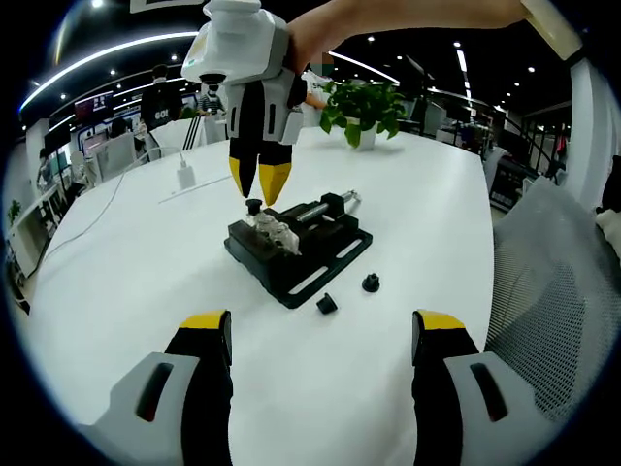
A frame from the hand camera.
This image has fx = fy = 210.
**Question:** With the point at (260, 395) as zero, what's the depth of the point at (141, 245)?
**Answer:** roughly 127 mm

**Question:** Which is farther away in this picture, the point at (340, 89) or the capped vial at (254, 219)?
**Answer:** the point at (340, 89)

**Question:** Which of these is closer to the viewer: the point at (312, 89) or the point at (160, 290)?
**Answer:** the point at (160, 290)

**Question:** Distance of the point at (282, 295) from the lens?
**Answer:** roughly 184 mm

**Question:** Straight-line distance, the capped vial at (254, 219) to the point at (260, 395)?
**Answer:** roughly 168 mm

